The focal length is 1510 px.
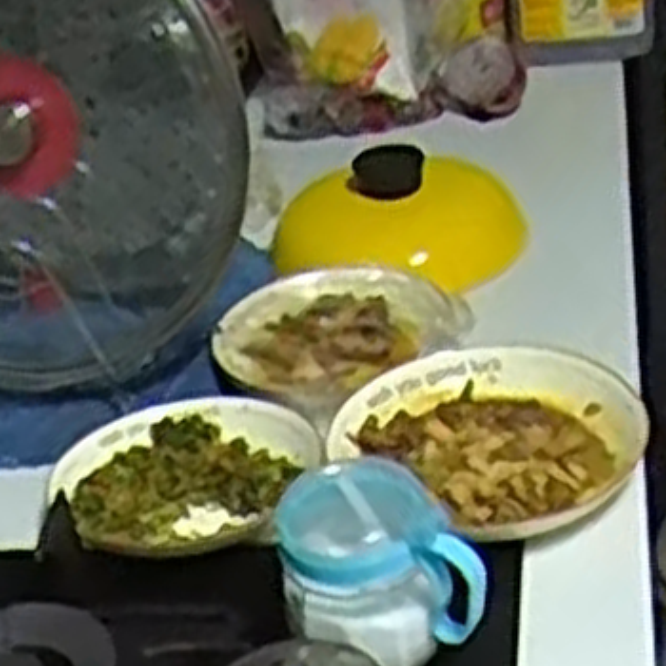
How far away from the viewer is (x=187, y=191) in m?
1.132

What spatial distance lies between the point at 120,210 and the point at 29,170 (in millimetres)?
117

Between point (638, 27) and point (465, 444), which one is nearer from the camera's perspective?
point (465, 444)

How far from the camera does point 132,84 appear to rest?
1.124 metres

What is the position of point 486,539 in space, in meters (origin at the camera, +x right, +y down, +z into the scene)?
(0.089, 0.120, 0.871)

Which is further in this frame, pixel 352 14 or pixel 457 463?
pixel 352 14

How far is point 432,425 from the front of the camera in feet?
3.027

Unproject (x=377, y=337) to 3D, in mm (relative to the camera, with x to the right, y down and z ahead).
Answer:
(32, 4, 1064)

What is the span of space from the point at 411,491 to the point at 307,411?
22.6 centimetres

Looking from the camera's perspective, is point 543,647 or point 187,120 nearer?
point 543,647

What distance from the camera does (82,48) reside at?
113.4 centimetres

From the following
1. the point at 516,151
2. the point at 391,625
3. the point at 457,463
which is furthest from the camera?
the point at 516,151

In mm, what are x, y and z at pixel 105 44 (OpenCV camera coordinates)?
(-167, -211, 1121)

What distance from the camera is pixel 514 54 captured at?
1.456 meters

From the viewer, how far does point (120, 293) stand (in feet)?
3.704

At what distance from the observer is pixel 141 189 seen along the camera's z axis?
1.153m

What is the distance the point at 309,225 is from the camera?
52.10 inches

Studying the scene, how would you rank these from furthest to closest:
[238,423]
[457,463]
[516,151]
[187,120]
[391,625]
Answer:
1. [516,151]
2. [187,120]
3. [238,423]
4. [457,463]
5. [391,625]

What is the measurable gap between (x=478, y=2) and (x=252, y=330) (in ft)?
1.779

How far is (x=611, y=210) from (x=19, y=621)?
0.745m

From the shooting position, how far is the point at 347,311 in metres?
1.099

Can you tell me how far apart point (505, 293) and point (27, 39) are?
551 mm

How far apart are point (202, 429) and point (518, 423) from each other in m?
0.208
